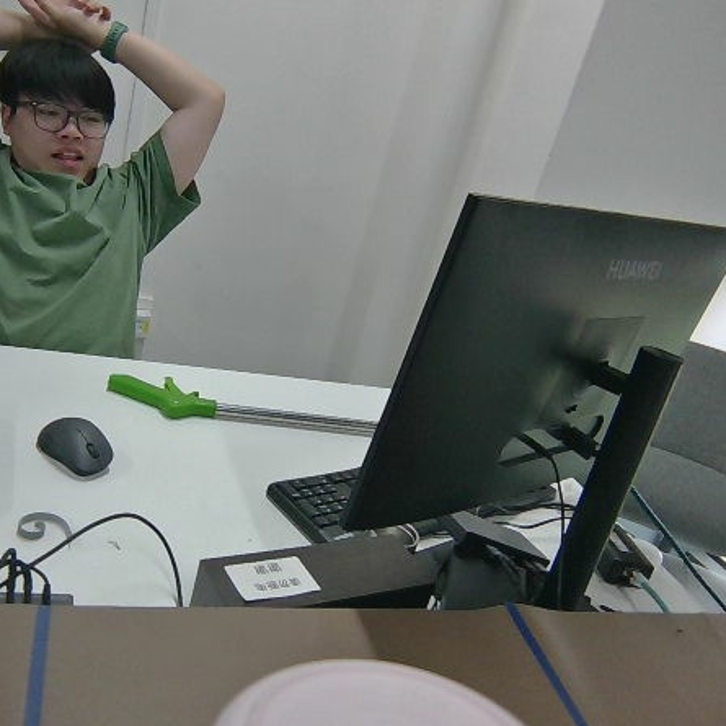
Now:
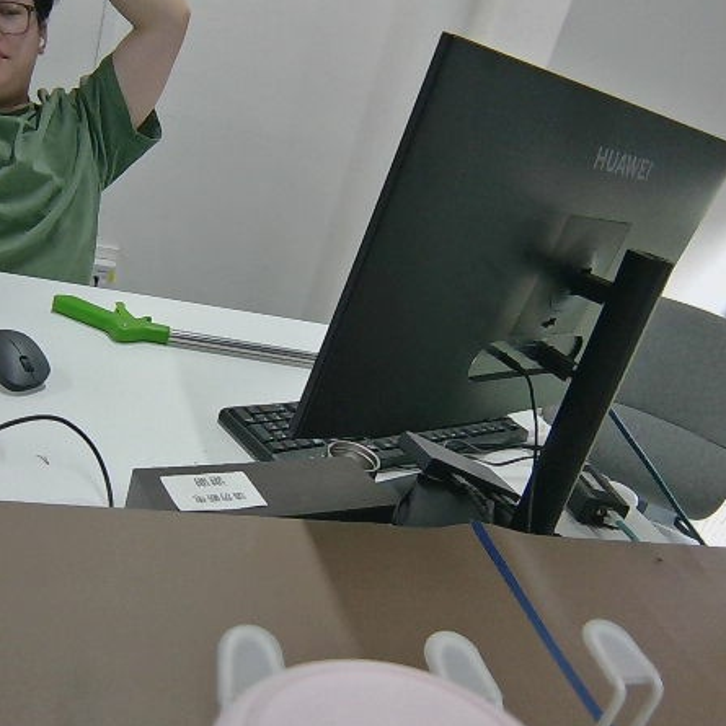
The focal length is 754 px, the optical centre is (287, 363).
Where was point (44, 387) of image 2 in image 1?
[109, 470]
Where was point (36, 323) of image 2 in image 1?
[95, 404]
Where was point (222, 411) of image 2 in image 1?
[270, 487]
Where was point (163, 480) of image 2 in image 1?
[227, 569]
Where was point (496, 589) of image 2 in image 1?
[531, 670]
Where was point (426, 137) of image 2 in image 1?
[456, 279]
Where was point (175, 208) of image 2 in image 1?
[206, 258]
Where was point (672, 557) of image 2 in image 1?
[692, 627]
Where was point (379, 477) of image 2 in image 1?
[418, 547]
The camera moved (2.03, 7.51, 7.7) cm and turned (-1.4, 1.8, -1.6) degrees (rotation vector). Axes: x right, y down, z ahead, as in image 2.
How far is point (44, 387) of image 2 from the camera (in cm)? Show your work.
Match in image 1: (109, 470)
Lens distortion: small
Corrected for the turn = (109, 470) rotated by (1.4, -1.8, 1.6) degrees = (82, 447)
Disparity in y = 447 - 387 = 60 px
Pixels from centre = 447 - 363 = 84 px
Depth = (focal length * move down - pixels from centre * move ahead) / disparity = (754 * 7.51 - 84 * 7.7) / 60 = (5662.54 - 646.8) / 60 = 5015.74 / 60 = 83.6 cm
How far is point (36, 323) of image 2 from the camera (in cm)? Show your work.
Match in image 1: (95, 404)
Lens distortion: small
Corrected for the turn = (95, 404) rotated by (1.4, -1.8, 1.6) degrees = (69, 380)
Disparity in y = 380 - 323 = 57 px
Pixels from centre = 380 - 363 = 17 px
Depth = (focal length * move down - pixels from centre * move ahead) / disparity = (754 * 7.51 - 17 * 7.7) / 57 = (5662.54 - 130.9) / 57 = 5531.64 / 57 = 97.0 cm
